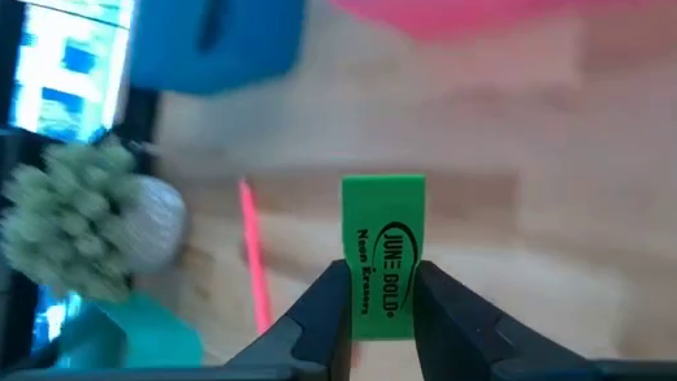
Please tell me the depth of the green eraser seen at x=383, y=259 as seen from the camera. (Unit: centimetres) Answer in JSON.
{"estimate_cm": 9.6}

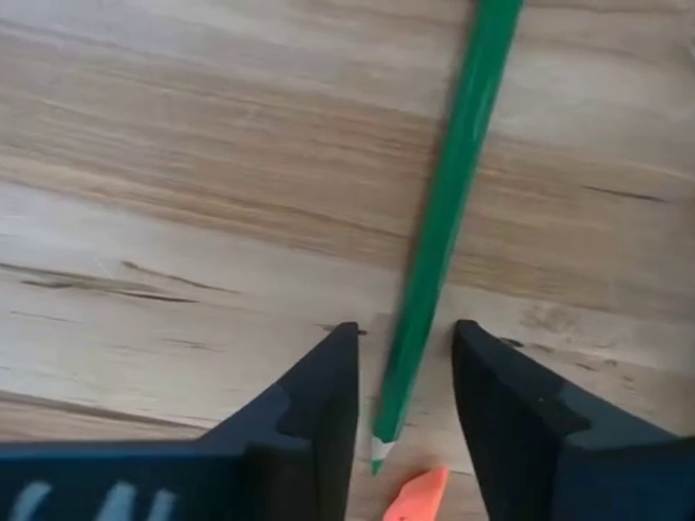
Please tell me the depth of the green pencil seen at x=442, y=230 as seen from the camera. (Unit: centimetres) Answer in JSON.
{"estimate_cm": 9.5}

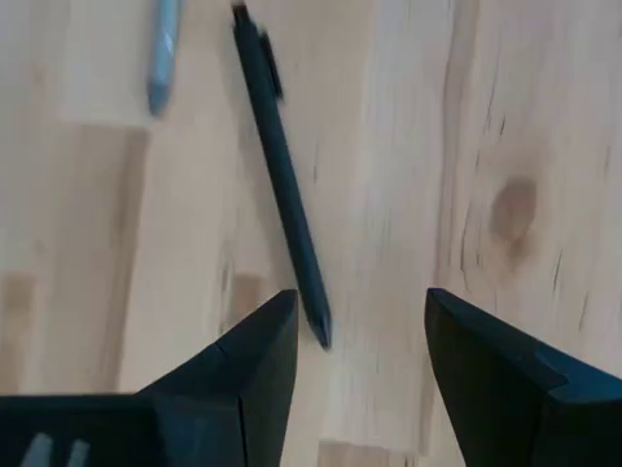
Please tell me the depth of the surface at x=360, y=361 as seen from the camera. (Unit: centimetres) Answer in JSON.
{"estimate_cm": 16.8}

